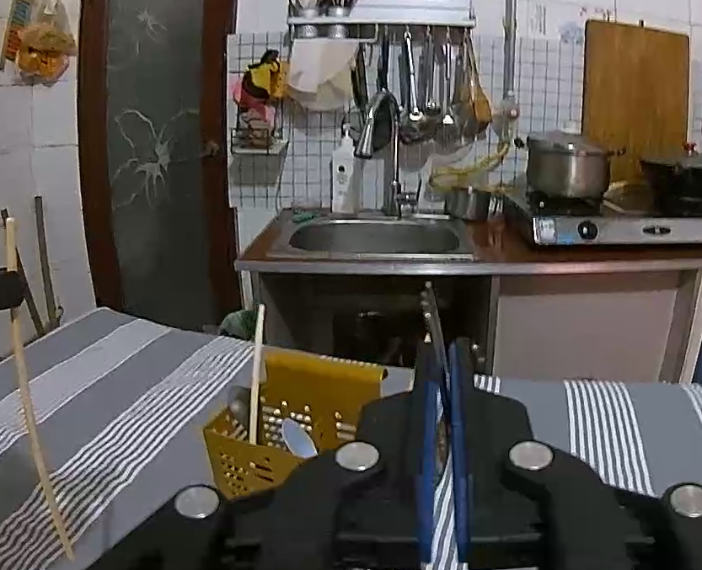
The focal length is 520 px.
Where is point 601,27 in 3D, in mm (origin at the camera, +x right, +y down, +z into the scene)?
(833, -871, 1452)

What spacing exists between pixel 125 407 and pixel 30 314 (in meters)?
1.53

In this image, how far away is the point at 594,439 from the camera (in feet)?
1.78

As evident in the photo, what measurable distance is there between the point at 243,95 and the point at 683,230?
4.542ft

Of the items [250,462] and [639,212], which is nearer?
[250,462]

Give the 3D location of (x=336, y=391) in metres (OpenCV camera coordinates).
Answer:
(-0.013, 0.089, 0.433)

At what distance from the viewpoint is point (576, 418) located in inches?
23.14

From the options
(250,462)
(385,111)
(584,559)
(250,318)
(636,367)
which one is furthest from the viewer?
(250,318)

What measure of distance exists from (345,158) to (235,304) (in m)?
0.70

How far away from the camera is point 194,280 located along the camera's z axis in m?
1.91

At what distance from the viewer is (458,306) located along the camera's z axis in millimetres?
1377

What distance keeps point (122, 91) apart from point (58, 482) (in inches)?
63.22

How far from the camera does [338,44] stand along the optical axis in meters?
1.44

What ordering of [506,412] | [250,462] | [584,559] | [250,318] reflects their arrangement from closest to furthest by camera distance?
[584,559], [506,412], [250,462], [250,318]

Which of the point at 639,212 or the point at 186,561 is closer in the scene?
the point at 186,561

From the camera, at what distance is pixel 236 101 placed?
5.325 ft

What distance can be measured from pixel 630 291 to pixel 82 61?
201.9 cm

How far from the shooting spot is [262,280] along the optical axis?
129.2cm

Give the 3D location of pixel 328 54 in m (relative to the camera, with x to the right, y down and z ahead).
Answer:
(-0.084, -0.680, 1.438)

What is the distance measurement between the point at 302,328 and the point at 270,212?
1.771 ft

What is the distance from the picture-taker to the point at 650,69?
1478 mm

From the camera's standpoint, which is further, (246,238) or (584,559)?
(246,238)

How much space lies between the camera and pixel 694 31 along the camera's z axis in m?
1.43
